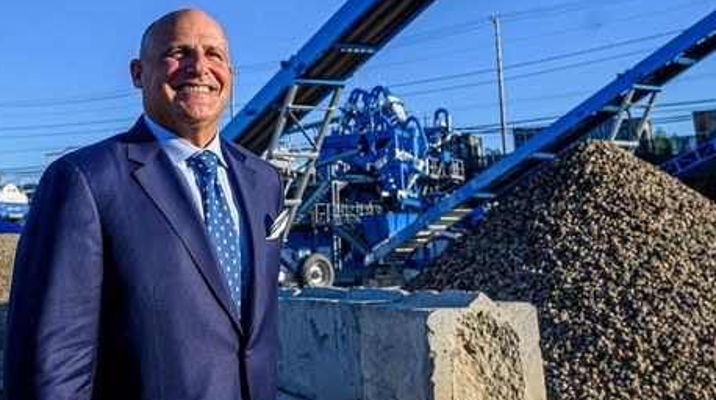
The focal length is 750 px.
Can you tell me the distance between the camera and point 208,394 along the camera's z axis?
1599 millimetres

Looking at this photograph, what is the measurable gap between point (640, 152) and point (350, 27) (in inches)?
801

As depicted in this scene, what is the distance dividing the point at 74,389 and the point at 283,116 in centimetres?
1121

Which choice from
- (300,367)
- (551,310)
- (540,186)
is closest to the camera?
(300,367)

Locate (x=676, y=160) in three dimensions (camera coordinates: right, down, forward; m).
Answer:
(7.89, -0.98, 17.96)

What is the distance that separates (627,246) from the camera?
6.42 meters

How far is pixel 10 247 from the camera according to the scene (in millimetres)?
14684

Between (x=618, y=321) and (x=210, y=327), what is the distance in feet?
14.8

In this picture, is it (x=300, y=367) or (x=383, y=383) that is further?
(x=300, y=367)

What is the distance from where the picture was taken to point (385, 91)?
17589 millimetres

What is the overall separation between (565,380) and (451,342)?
247cm

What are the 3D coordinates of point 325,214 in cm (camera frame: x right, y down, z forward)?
(-70, 32, 1675)

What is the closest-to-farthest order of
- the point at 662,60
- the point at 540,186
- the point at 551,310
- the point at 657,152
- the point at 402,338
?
the point at 402,338
the point at 551,310
the point at 540,186
the point at 662,60
the point at 657,152

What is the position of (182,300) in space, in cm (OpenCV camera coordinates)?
(-36, 21, 159)

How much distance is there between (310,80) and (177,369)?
1088 cm

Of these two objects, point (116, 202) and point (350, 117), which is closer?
point (116, 202)

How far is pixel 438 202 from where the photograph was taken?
1599 centimetres

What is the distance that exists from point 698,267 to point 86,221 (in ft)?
18.8

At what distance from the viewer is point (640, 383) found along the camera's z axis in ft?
16.5

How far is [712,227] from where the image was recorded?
704 centimetres

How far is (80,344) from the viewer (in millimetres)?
1521

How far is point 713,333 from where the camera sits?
5.35 m

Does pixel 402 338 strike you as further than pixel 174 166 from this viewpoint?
Yes
